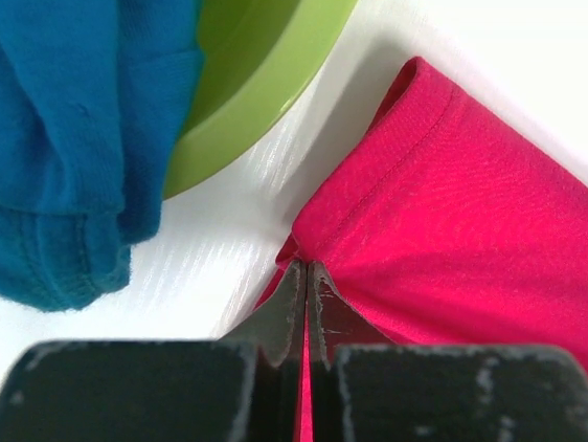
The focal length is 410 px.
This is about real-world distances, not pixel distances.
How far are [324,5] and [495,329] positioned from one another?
165 millimetres

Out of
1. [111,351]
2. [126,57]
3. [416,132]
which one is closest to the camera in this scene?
[111,351]

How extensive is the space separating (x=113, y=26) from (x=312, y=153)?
10.1cm

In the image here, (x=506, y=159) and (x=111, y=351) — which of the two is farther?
(x=506, y=159)

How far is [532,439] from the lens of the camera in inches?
1.15

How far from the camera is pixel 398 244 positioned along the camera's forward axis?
0.158 m

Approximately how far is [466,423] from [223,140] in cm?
5.7

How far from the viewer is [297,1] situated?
6.8 cm

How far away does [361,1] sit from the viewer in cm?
14.1

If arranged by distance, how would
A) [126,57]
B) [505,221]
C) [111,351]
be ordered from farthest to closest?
[505,221] > [126,57] > [111,351]

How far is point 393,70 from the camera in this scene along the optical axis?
15.0cm

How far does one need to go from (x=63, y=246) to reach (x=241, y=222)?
0.328 feet

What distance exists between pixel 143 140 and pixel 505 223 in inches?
5.78

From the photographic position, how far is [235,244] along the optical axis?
16.3 cm

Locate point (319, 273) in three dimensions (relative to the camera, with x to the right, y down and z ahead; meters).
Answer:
(0.008, 0.016, 0.127)

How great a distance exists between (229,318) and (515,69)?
0.153m

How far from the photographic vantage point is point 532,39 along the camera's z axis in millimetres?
152

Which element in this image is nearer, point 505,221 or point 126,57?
point 126,57

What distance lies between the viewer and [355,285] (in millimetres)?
161

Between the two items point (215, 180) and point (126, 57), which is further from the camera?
point (215, 180)

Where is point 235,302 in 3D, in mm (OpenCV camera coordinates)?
(-24, 34, 171)

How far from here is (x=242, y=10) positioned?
121 mm

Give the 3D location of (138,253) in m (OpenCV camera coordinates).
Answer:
(-0.060, 0.013, 0.160)
